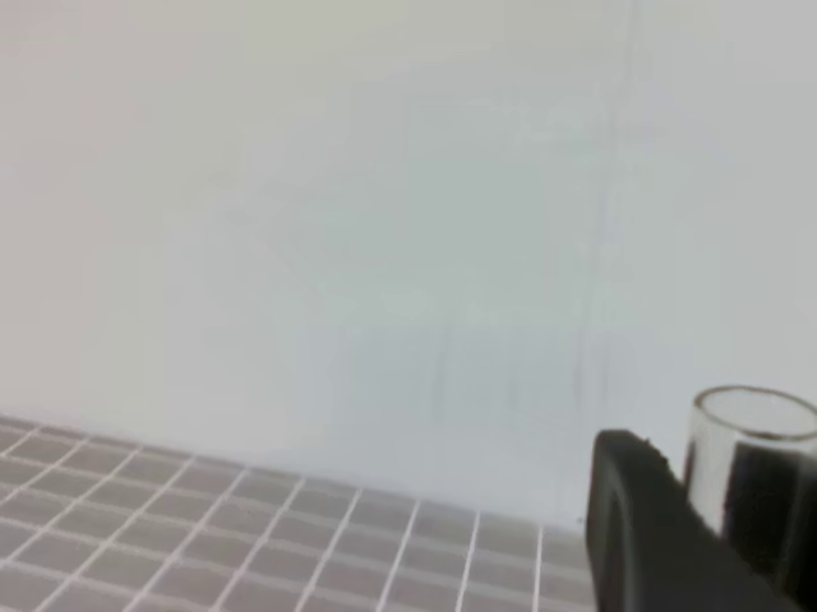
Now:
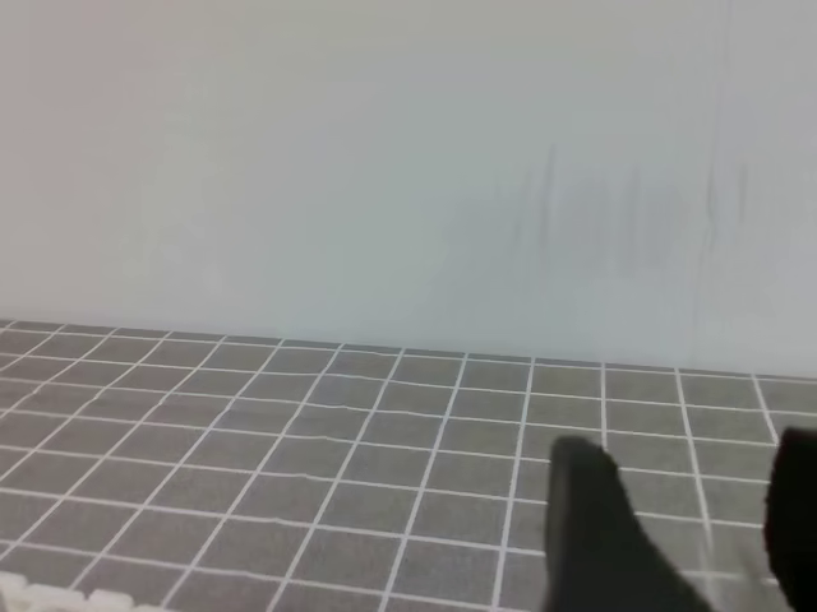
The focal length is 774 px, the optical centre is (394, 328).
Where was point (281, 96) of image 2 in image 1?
[220, 246]
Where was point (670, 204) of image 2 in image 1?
[543, 385]
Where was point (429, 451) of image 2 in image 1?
[302, 591]
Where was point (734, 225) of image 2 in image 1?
[595, 409]
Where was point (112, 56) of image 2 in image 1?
[74, 191]
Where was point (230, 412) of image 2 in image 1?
[129, 528]
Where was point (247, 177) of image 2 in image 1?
[180, 309]
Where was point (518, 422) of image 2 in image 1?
[390, 567]
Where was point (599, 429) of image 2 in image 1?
[459, 580]
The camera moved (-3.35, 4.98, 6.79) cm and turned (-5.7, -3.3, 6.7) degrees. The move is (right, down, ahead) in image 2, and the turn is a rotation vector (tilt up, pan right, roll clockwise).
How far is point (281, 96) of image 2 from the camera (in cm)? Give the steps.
Match in image 1: (220, 246)
Lens distortion: small
With the camera's turn undone = (220, 246) rotated by (5.7, 3.3, -6.7) degrees = (251, 187)
Parallax in y = 187 - 96 = 91 px
Pixels from centre = 187 - 328 = -141 px
Depth = (focal length * move down - pixels from centre * move ahead) / parallax = (774 * 4.98 - (-141) * 6.79) / 91 = (3854.52 - (-957.39)) / 91 = 4811.91 / 91 = 52.9 cm
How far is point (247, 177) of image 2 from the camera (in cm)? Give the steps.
Match in image 1: (180, 309)
Lens distortion: small
With the camera's turn undone = (180, 309) rotated by (5.7, 3.3, -6.7) degrees = (221, 255)
Parallax in y = 255 - 177 = 78 px
Pixels from centre = 255 - 328 = -73 px
Depth = (focal length * move down - pixels from centre * move ahead) / parallax = (774 * 4.98 - (-73) * 6.79) / 78 = (3854.52 - (-495.67)) / 78 = 4350.19 / 78 = 55.8 cm
